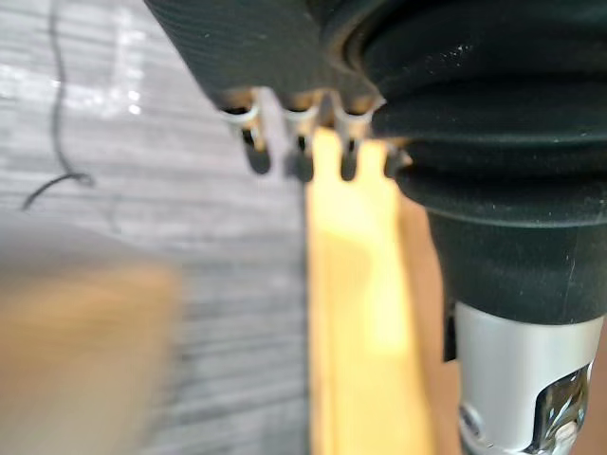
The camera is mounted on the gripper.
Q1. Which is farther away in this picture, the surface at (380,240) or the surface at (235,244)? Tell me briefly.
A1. Probably the surface at (235,244).

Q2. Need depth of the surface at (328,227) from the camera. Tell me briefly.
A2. 45.4 centimetres.

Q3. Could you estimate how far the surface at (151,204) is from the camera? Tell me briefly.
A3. Its depth is about 53.2 centimetres.

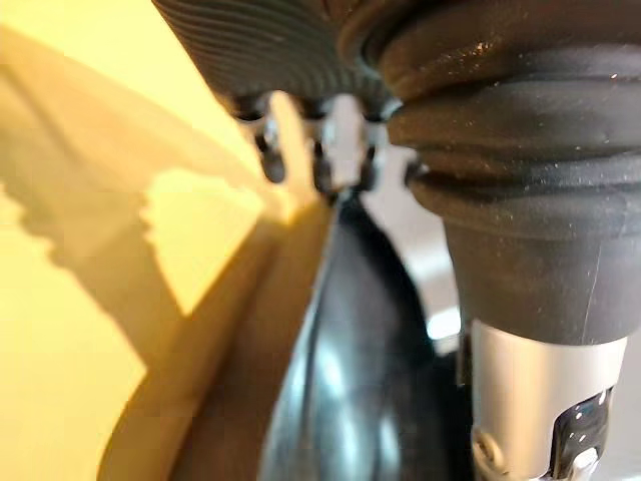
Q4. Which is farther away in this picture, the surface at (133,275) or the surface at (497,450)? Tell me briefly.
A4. Probably the surface at (133,275).

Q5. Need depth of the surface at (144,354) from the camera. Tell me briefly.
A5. 14.0 centimetres.

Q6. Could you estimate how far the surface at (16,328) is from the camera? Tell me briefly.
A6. Its depth is about 10.3 centimetres.

